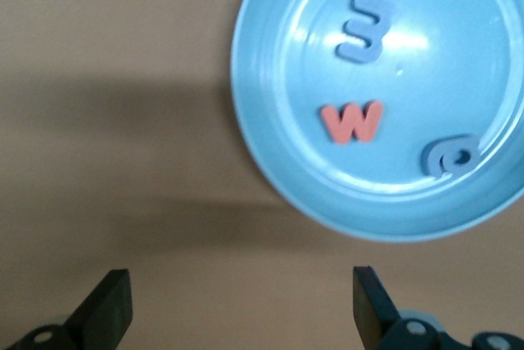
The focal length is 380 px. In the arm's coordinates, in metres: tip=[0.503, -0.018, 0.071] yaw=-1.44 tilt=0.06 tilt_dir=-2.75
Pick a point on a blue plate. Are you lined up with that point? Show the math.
Blue plate: at (476, 63)
Where the gripper would land: (247, 210)
Error right in the picture: about 0.137 m
Error up in the picture: about 0.089 m
Picture right, in the arm's axes = (cos(yaw), sin(yaw)) = (cos(-1.44), sin(-1.44)) = (0.130, -0.991)
Picture up, in the arm's axes = (-sin(yaw), cos(yaw)) = (0.991, 0.130)
Move = error right * picture right + error up * picture up = 0.137 * (0.130, -0.991) + 0.089 * (0.991, 0.130) = (0.106, -0.124) m
Target = tip + move = (0.503, -0.018) + (0.106, -0.124) = (0.609, -0.142) m
Distance to move = sqrt(0.106^2 + (-0.124)^2) = 0.163 m
Lined up (within 0.02 m)? 0.163 >= 0.02, so no
